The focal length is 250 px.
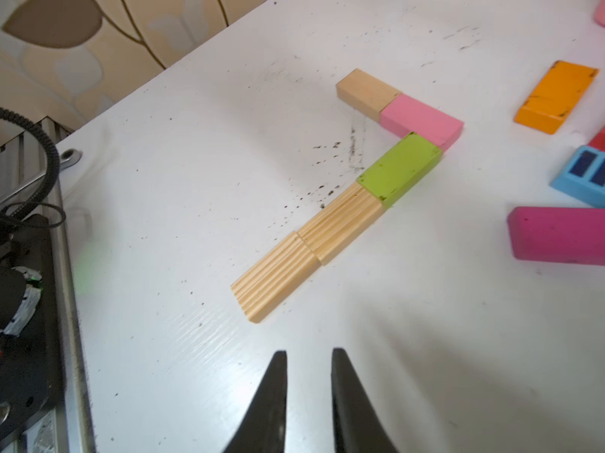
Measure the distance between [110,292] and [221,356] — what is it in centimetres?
12.3

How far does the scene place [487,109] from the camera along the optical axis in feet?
0.692

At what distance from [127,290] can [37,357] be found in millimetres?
72

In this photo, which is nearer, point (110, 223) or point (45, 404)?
point (45, 404)

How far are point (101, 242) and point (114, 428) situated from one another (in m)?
0.154

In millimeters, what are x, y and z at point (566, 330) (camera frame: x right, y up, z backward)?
(144, -53, -138)

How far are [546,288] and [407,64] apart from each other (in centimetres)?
22.4

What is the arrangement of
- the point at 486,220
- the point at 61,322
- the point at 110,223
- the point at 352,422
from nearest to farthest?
the point at 352,422, the point at 486,220, the point at 61,322, the point at 110,223

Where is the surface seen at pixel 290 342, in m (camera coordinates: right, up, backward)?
(-0.008, -0.072, -0.170)

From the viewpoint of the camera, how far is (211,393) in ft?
0.549

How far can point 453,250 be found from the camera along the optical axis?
169 millimetres

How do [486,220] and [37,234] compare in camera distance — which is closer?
[486,220]

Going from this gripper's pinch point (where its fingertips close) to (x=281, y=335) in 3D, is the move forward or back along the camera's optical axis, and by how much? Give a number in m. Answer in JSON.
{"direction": "forward", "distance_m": 0.077}

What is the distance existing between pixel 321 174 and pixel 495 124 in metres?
0.145

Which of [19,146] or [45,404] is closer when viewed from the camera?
[45,404]

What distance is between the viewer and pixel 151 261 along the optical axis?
22.6 centimetres

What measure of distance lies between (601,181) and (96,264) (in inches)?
15.45

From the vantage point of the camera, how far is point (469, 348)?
0.475ft

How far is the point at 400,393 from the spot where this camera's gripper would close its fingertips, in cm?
8.1

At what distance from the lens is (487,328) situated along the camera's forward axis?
0.147m

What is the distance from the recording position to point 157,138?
0.307 m

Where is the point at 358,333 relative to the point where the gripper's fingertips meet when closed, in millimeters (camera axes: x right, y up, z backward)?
(34, -14, -66)

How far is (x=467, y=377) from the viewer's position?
139 millimetres

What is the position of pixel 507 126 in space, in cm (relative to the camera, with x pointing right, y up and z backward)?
(16.2, 7.4, -19.9)

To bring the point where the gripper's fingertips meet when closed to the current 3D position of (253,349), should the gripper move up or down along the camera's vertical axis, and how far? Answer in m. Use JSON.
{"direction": "down", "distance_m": 0.029}

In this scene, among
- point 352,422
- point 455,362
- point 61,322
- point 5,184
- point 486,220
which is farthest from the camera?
point 5,184

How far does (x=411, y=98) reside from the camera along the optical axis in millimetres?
221
